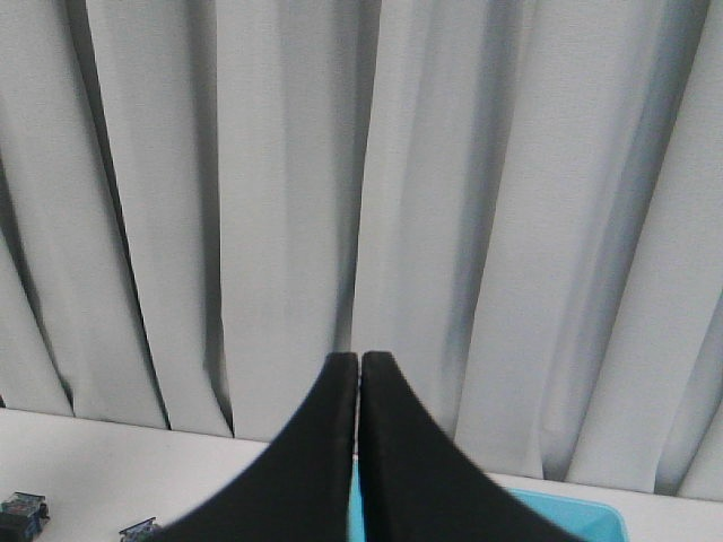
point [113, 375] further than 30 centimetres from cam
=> yes
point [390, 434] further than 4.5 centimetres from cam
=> yes
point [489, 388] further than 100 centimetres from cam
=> no
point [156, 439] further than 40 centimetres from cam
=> yes
